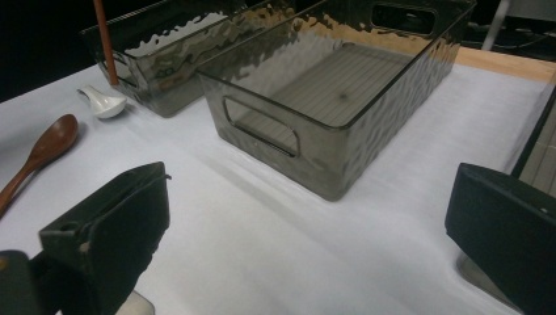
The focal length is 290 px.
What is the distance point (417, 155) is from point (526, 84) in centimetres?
17.7

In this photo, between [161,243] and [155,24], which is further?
[155,24]

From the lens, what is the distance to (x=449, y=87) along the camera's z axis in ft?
1.047

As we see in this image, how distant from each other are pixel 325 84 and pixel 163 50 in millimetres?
185

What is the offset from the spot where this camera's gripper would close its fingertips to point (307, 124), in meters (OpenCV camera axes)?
(0.011, -0.028, 0.073)

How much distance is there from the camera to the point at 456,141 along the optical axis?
26.1cm

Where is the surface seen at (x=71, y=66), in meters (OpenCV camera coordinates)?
(-0.378, -0.166, 0.518)

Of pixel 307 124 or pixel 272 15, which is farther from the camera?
pixel 272 15

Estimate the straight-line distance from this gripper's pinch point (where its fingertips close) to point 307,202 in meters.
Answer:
0.121

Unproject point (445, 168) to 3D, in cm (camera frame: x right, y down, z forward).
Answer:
(14.1, 1.0, 23.9)

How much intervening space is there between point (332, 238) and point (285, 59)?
0.218m

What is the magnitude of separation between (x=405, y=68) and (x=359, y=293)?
0.529 feet

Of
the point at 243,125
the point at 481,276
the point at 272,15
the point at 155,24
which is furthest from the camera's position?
the point at 155,24

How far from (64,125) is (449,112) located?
0.412m

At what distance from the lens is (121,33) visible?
0.391m

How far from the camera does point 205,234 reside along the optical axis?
21.8 centimetres

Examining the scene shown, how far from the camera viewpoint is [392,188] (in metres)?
0.230

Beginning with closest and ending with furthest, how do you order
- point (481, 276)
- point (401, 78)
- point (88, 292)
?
1. point (88, 292)
2. point (481, 276)
3. point (401, 78)

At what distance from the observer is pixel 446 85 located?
320 millimetres

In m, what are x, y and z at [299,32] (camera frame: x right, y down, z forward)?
(0.026, -0.147, 0.334)

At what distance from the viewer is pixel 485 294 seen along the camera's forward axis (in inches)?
6.59

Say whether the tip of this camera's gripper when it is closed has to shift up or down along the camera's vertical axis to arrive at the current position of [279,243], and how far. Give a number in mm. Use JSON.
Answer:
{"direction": "down", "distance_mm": 56}

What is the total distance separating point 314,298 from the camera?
17.7 centimetres

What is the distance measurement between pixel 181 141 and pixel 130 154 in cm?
5.3

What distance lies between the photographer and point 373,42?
393mm

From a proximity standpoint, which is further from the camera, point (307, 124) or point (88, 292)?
point (307, 124)

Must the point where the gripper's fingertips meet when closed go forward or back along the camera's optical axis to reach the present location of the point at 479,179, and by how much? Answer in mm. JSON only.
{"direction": "back", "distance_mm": 39}
